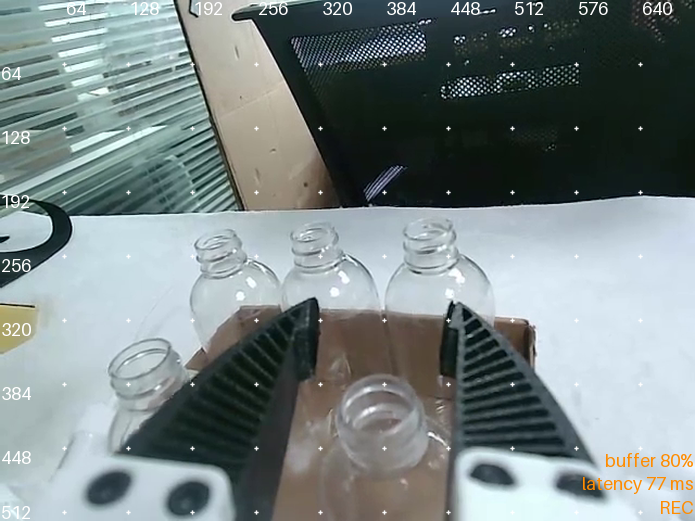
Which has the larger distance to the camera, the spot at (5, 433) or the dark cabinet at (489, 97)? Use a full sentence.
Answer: Measured from the camera, the farther of the spot at (5, 433) and the dark cabinet at (489, 97) is the dark cabinet at (489, 97).
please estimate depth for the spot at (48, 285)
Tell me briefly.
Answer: The spot at (48, 285) sits 44.5 cm from the camera.
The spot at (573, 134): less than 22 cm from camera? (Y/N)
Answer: N
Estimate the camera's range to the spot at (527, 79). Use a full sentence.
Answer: Along the camera's viewing axis, the spot at (527, 79) is 48.1 cm out.
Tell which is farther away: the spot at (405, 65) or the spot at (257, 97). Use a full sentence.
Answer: Of the spot at (405, 65) and the spot at (257, 97), the one farther from the camera is the spot at (257, 97).
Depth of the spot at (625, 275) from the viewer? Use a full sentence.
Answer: Relative to the camera, the spot at (625, 275) sits at a depth of 33.7 cm.
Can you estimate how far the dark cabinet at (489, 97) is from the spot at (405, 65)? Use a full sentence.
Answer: The actual distance between the spot at (405, 65) and the dark cabinet at (489, 97) is close to 9.3 cm.
